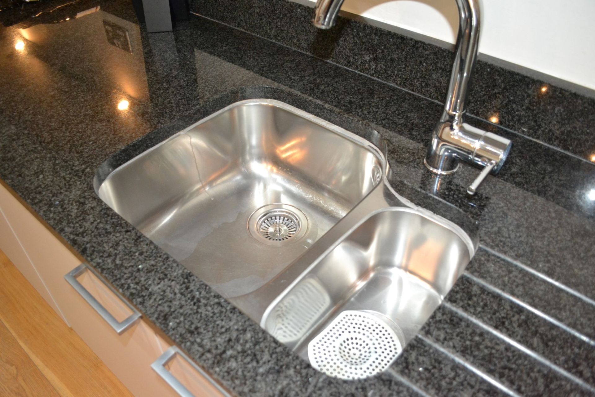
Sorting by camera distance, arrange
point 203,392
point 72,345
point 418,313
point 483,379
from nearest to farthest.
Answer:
point 483,379 < point 203,392 < point 418,313 < point 72,345

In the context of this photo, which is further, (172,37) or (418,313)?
(172,37)

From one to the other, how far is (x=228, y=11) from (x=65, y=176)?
2.26ft

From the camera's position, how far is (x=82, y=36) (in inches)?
48.8

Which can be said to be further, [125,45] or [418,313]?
[125,45]

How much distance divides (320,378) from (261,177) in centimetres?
65

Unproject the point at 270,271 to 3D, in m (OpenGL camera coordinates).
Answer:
(-0.05, -0.15, -0.92)

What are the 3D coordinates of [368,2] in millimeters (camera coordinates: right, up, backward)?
(155, 425, -1011)

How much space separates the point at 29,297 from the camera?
1574 mm

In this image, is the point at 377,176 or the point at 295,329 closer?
the point at 295,329

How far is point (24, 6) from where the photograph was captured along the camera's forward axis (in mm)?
1371

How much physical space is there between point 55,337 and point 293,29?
1.18 meters

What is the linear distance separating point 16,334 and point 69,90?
35.0 inches

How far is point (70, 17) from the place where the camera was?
1328mm

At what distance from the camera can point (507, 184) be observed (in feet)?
2.63

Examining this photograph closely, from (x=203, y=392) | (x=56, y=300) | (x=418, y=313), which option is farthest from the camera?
(x=56, y=300)

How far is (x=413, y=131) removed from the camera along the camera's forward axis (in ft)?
3.02

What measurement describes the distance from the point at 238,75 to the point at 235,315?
2.16ft

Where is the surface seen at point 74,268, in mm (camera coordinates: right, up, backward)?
(-383, -119, -797)

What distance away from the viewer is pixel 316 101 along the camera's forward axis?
100 cm

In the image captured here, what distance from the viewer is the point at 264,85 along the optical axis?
105cm

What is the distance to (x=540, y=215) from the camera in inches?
29.5

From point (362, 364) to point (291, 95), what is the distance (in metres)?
0.58
